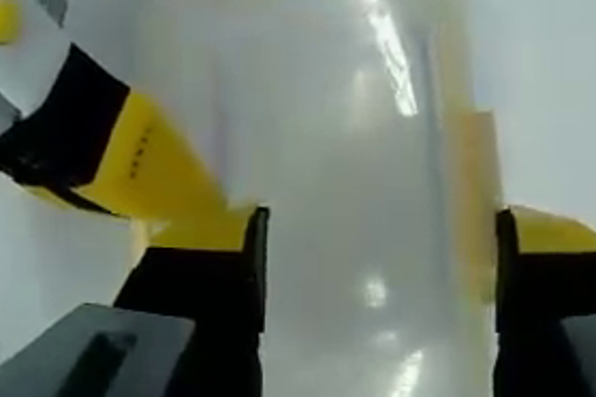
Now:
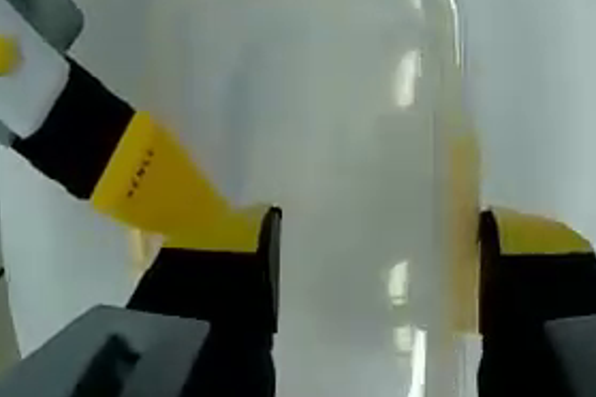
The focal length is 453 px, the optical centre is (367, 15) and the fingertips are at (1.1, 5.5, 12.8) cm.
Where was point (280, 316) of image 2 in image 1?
[267, 316]
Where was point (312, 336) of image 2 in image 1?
[297, 338]
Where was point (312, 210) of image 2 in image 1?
[304, 208]
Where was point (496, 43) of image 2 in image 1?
[481, 38]
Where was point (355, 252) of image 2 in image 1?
[349, 252]
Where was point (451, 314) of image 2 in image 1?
[461, 312]
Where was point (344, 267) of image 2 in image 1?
[336, 268]
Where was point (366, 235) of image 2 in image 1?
[360, 234]
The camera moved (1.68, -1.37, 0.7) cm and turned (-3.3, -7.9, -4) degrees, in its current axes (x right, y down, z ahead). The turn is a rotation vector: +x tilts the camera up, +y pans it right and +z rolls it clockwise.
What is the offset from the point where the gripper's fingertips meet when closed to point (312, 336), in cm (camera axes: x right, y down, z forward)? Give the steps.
In image 1: (297, 338)
Lens distortion: too large to triangulate
Estimated depth ~ 17.6 cm
Right of the camera ~ -2.6 cm
Down from the camera ~ 15.4 cm
From the fingertips = (right, down, depth) - fingertips = (-2.6, 15.4, 17.6) - (1.1, 5.5, 12.8) = (-3.7, 9.9, 4.8) cm
Between the fingers? no
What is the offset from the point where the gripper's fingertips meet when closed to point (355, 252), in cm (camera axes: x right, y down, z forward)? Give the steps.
In image 1: (349, 252)
Lens distortion: large, but it mostly cancels out here
Without the rotation = (349, 252) rotated by (3.3, 7.9, 4) degrees = (396, 220)
Parallax in x = 396 - 355 = 41 px
Pixels from centre = 396 - 367 = 29 px
Depth = (focal length * move right - pixels from centre * move ahead) / parallax = (453 * 1.68 - 29 * 0.7) / 41 = (761.04 - 20.3) / 41 = 740.74 / 41 = 18.1 cm
Right of the camera ~ -0.5 cm
Down from the camera ~ 10.6 cm
From the fingertips = (right, down, depth) - fingertips = (-0.5, 10.6, 18.1) - (1.1, 5.5, 12.8) = (-1.6, 5.1, 5.3) cm
Between the fingers? no
